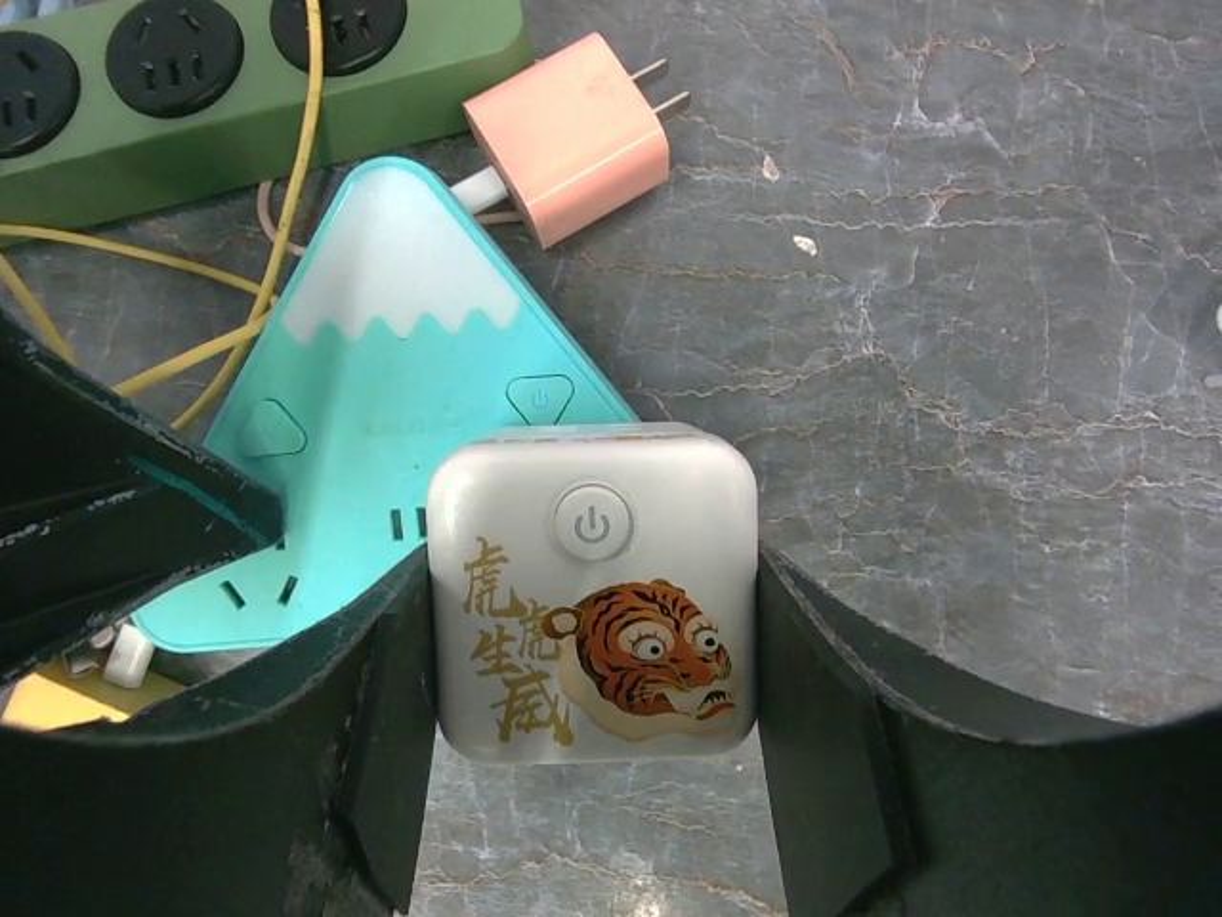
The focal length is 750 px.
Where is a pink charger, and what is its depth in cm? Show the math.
Position in the image: (568, 138)
Endpoints: (548, 55), (629, 200)
Apparent span = sqrt((629 - 548)^2 + (200 - 55)^2) = 166 px
True span ≈ 4.3 cm
Distance from the camera = focal length * true span / apparent span = 750 * 4.3 / 166 = 19.4 cm
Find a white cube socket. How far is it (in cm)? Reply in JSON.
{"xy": [516, 669], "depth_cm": 12.0}
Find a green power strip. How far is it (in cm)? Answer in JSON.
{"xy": [249, 67], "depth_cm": 19.7}
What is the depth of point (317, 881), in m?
0.062
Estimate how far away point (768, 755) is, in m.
0.089
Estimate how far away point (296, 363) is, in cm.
17.6
